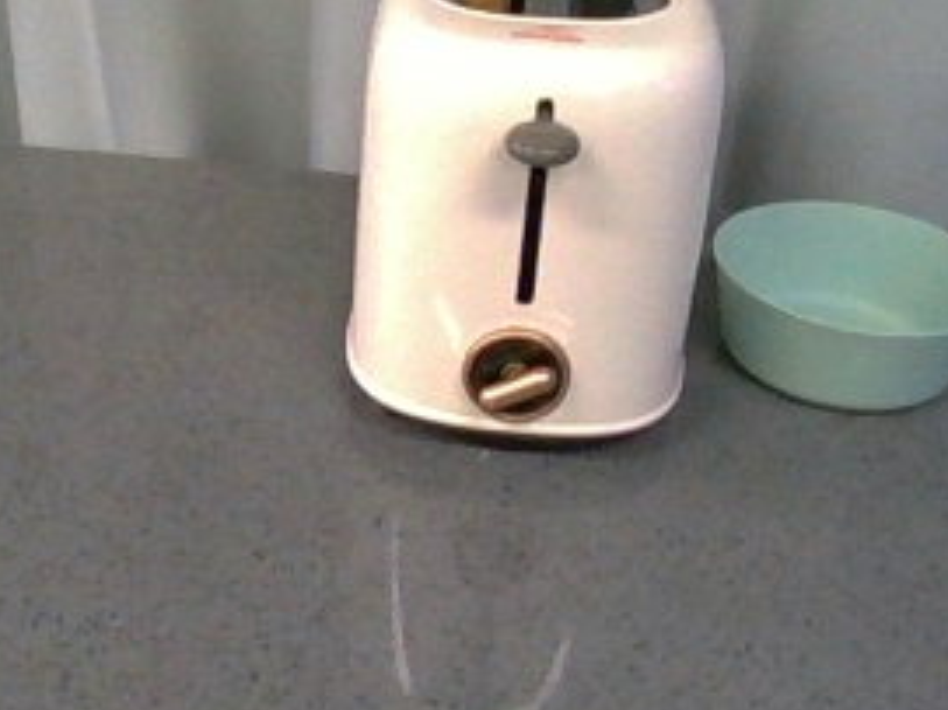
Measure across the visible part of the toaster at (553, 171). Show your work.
Real size: about 12.2 cm
Edge pixels: (363, 152), (708, 187)
Size in pixels = sqrt((708 - 363)^2 + (187 - 152)^2) = 347 px
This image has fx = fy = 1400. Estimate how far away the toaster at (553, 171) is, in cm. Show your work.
Depth = focal length * real size / size in pixels = 1400 * 12.2 / 347 = 49.2 cm
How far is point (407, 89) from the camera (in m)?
0.484
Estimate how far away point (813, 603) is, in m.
0.475
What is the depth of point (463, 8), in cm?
49.8
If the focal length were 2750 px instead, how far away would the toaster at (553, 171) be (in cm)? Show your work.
Depth = focal length * real size / size in pixels = 2750 * 12.2 / 347 = 96.7 cm
